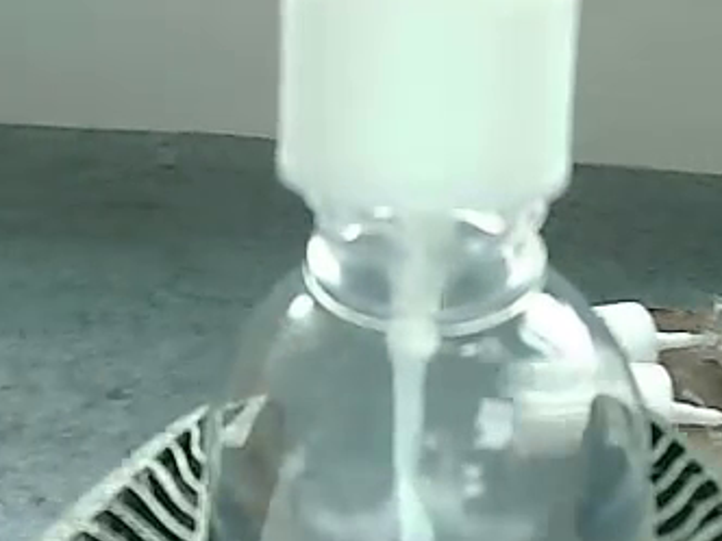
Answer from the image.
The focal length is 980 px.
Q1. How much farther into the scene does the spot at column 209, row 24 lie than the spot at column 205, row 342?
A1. About 10.5cm.

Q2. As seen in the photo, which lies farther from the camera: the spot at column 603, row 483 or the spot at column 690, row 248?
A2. The spot at column 690, row 248.

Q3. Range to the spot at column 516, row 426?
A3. About 9.5cm.

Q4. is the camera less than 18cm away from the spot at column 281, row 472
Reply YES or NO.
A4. YES.

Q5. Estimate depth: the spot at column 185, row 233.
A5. About 41.1cm.

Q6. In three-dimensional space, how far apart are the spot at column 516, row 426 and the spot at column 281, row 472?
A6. About 2.5cm.

